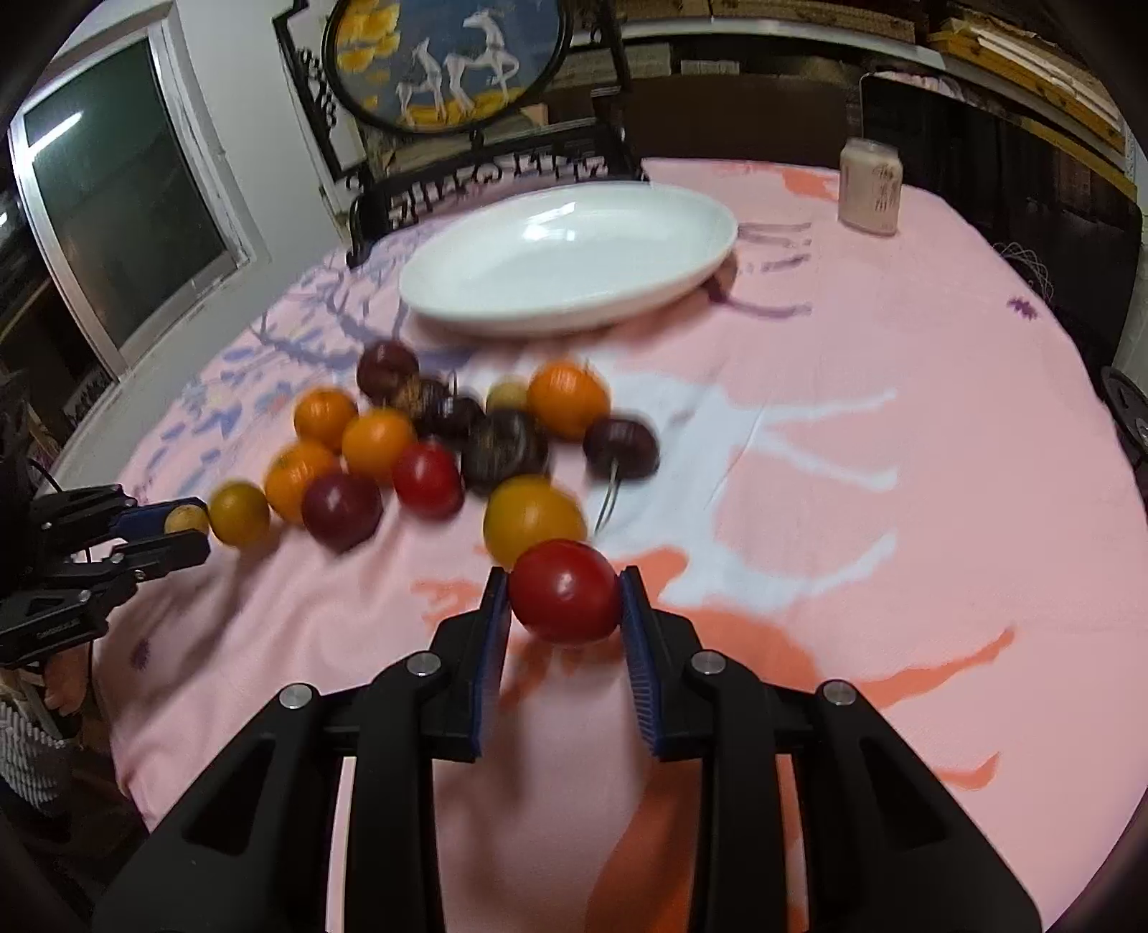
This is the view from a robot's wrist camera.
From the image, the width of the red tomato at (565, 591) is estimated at 29 mm.
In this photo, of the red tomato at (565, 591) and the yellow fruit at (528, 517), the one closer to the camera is the red tomato.
